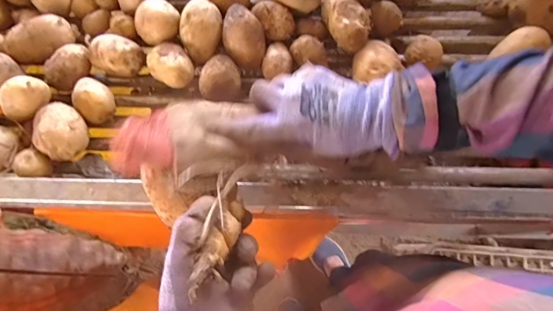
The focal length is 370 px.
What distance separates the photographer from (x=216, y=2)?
471mm

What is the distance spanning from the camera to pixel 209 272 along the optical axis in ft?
0.91

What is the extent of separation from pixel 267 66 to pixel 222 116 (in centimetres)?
13.5

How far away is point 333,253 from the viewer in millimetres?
1108

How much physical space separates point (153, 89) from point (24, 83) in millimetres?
146

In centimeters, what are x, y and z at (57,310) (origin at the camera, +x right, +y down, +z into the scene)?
(-49.3, 34.6, 85.5)

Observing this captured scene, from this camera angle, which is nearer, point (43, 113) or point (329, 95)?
point (329, 95)

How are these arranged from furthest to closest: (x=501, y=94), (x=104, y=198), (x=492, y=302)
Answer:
(x=104, y=198), (x=501, y=94), (x=492, y=302)

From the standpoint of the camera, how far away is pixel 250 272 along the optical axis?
12.42 inches

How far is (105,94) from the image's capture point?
0.45 meters

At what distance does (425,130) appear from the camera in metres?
0.29

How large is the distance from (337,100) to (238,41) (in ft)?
0.61

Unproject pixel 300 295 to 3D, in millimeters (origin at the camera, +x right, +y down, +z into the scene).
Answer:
(69, 398, 1078)

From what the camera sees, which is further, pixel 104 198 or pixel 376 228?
pixel 376 228

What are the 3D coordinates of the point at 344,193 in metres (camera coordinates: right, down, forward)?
(0.072, 0.039, 0.388)

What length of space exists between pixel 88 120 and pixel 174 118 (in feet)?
0.64

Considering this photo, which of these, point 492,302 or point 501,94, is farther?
point 501,94

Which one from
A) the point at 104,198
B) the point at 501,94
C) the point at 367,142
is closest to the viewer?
the point at 501,94

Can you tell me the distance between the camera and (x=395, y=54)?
16.16 inches

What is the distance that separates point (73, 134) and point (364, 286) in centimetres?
39.9

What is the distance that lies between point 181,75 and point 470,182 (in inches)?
14.66

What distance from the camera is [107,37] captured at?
46.3 centimetres

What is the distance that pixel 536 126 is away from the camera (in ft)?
0.88
